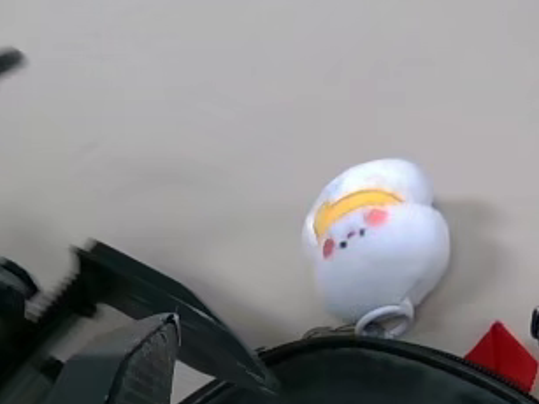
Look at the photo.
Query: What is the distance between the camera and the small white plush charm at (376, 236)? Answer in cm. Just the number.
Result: 25.5
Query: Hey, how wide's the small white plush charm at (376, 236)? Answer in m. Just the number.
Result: 0.054
